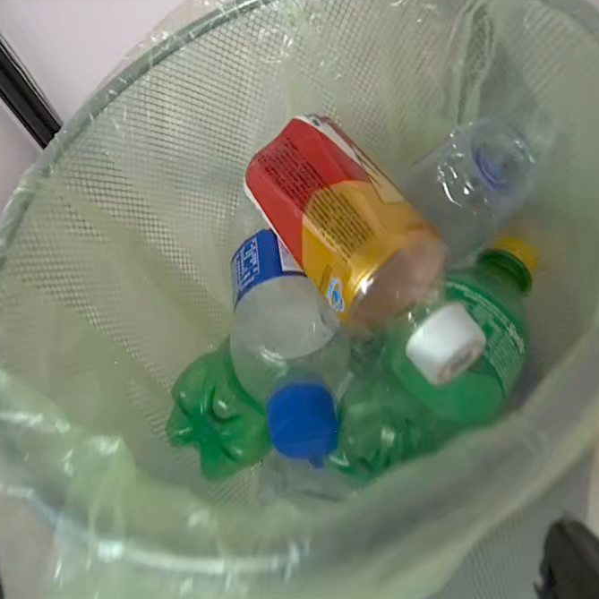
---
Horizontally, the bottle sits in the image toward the right.
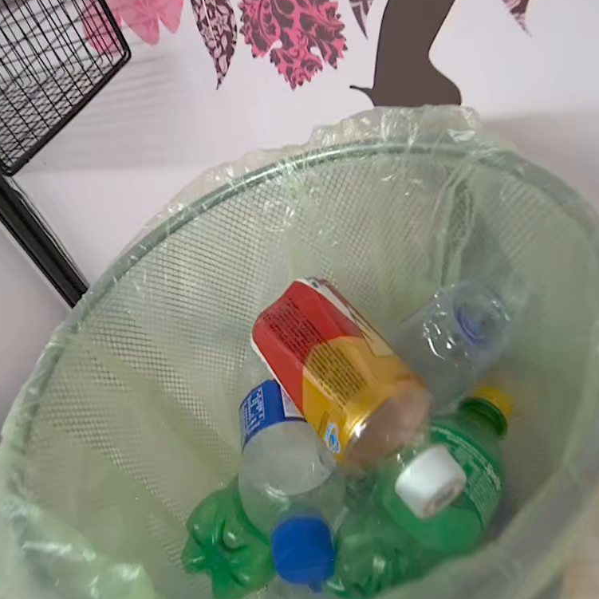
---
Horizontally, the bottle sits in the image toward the right.
